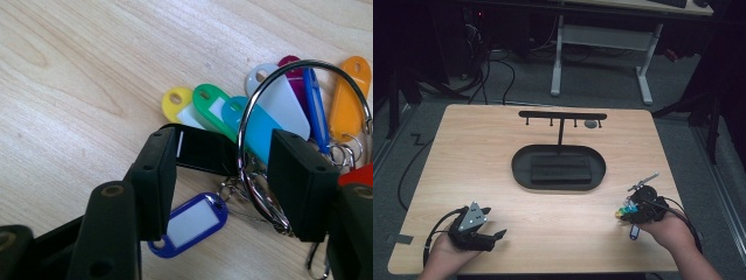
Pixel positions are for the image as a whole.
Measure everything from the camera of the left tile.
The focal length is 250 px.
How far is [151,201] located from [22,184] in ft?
0.336

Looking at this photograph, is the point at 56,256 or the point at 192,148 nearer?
the point at 56,256

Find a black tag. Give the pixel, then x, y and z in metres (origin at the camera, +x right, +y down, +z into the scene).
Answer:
(203, 152), at (0.008, 0.006, 0.123)

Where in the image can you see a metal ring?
[247, 117]

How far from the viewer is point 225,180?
0.139m

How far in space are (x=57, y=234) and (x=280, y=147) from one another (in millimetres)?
73

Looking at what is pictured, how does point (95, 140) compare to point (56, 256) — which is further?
point (95, 140)

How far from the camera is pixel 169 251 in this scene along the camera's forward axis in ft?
0.446

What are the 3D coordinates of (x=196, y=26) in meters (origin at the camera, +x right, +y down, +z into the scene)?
(0.006, -0.063, 0.140)

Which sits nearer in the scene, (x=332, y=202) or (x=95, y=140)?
(x=332, y=202)

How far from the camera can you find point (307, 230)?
0.243ft

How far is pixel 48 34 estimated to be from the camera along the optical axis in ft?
0.460

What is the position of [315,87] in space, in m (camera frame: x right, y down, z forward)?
(0.068, -0.027, 0.129)

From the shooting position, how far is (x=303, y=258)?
0.460ft

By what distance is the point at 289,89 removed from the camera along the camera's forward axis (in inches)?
4.95

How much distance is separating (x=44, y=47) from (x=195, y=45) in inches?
3.18

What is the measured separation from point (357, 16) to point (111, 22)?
139 mm

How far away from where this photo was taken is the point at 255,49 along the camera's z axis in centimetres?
13.9

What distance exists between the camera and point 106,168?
0.141 m
